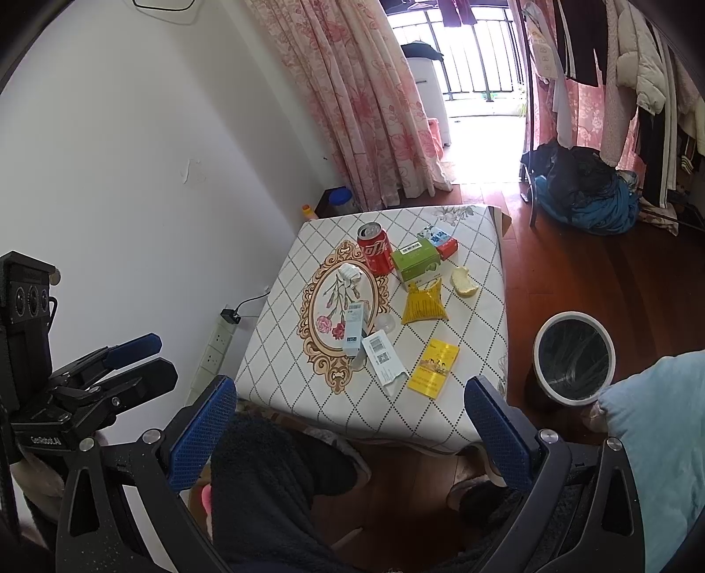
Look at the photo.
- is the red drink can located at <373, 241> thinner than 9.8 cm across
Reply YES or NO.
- YES
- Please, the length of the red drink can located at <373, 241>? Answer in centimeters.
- I'd put the red drink can located at <373, 241> at 12.2 cm.
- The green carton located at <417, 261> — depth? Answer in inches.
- The green carton located at <417, 261> sits about 20.1 in away.
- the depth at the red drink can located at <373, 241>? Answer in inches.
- 21.1 in from the camera.
